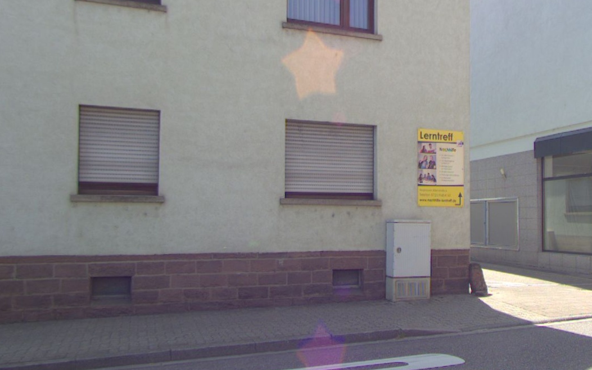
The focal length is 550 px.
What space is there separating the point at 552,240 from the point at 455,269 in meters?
6.26

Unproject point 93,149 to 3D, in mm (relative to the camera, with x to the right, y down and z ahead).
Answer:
(-3097, -521, 8789)

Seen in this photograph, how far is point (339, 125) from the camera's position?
393 inches

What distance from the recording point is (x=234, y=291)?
9.16 metres

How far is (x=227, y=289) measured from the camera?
9141 millimetres

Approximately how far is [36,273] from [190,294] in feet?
7.29

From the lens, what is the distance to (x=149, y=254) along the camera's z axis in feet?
28.8

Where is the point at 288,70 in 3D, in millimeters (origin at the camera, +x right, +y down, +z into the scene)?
(-123, -1892, 9604)

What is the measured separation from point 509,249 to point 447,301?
836 cm

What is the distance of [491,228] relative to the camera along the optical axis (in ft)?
57.6

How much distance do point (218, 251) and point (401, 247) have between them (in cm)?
319

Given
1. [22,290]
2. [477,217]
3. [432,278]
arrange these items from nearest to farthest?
[22,290]
[432,278]
[477,217]

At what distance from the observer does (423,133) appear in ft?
33.7

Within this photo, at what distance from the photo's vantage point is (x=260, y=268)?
9.28 m

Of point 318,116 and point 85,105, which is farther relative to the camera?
point 318,116

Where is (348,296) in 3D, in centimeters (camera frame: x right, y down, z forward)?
(92, 188, 966)

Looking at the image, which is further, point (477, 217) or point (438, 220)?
point (477, 217)

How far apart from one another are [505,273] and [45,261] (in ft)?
31.9

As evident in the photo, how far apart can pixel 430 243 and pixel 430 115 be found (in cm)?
233

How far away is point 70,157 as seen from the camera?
8.67 m

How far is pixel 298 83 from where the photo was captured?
9638mm

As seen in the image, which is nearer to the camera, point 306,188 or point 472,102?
point 306,188

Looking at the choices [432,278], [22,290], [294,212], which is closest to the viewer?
[22,290]
